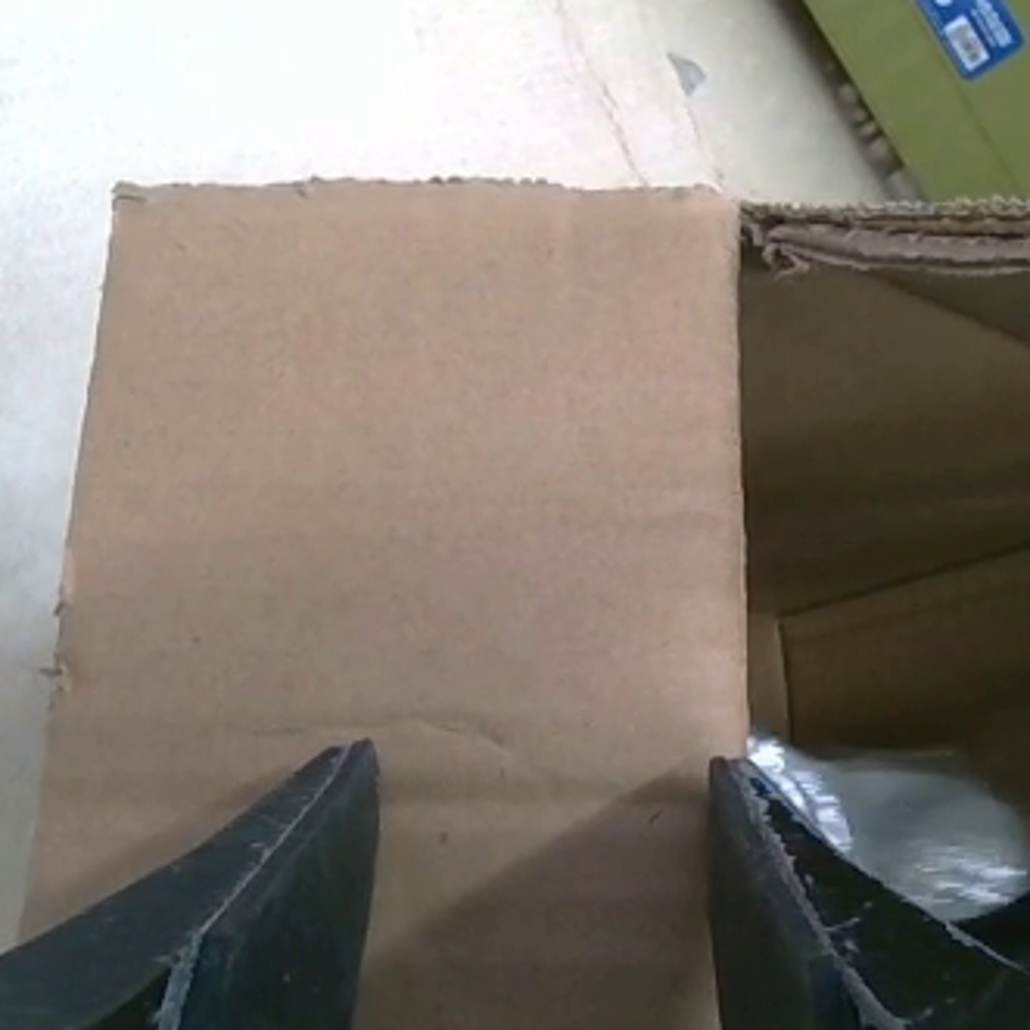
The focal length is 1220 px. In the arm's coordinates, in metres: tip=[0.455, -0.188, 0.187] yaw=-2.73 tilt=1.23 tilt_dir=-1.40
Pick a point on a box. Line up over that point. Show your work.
Box: pixel (511, 483)
Where the gripper would land: (529, 781)
Offset right in the image ≈ -0.004 m
Offset up in the image ≈ 0.039 m
Image right, in the arm's axes = (cos(yaw), sin(yaw)) = (cos(-2.73), sin(-2.73)) = (-0.916, -0.400)
Image up, in the arm's axes = (-sin(yaw), cos(yaw)) = (0.400, -0.916)
Move = offset right × image right + offset up × image up = -0.004 × (-0.916, -0.400) + 0.039 × (0.400, -0.916) = (0.019, -0.034) m
Target = tip + move = (0.455, -0.188) + (0.019, -0.034) = (0.474, -0.222) m
Distance to move = √(0.019² + (-0.034)²) = 0.039 m
Lined up already (within 0.02 m)? 0.039 ≥ 0.02, so no
